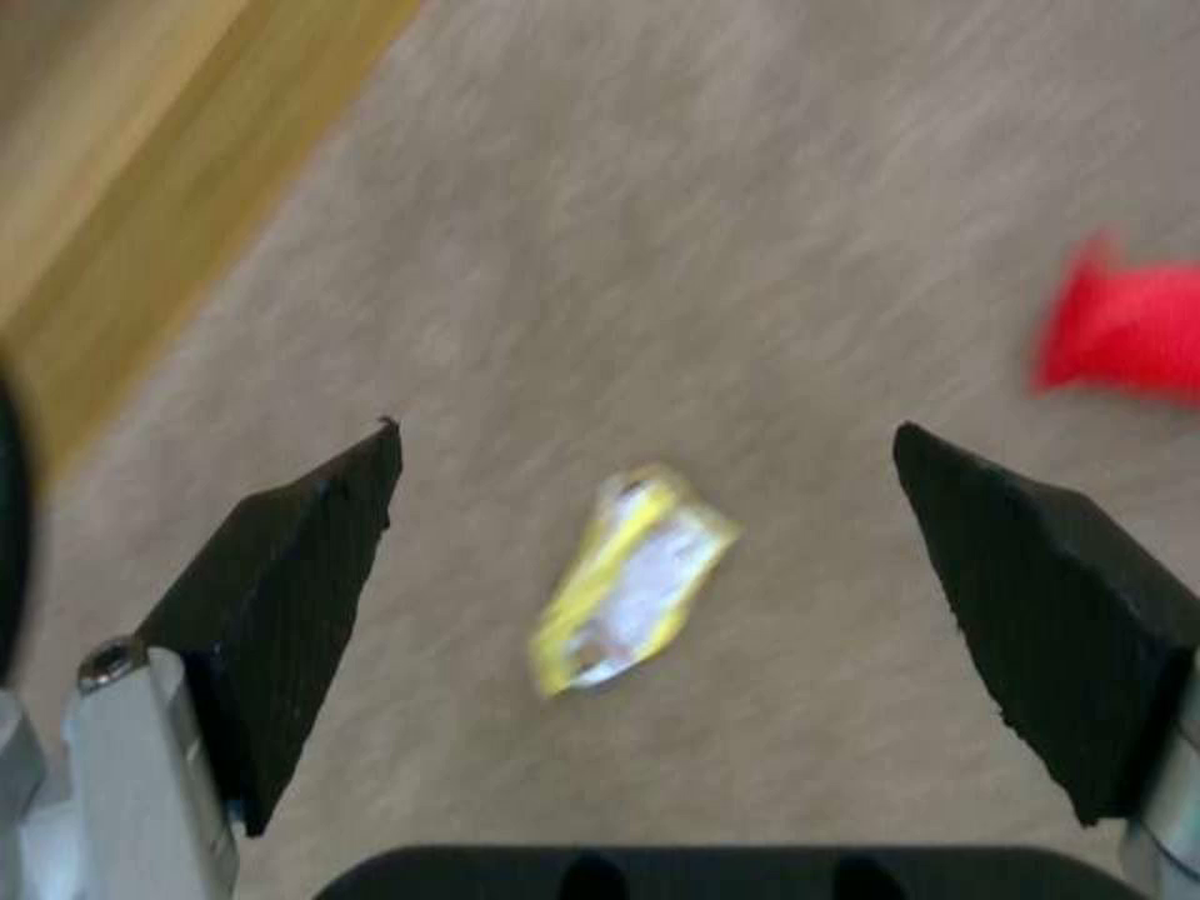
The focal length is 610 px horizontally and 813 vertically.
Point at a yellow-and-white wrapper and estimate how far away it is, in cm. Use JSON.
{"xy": [633, 579], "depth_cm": 31.4}
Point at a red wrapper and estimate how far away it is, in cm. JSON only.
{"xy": [1125, 328], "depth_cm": 26.3}
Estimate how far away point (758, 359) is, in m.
0.33
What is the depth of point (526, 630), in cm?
32.4
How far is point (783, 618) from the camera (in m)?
0.29
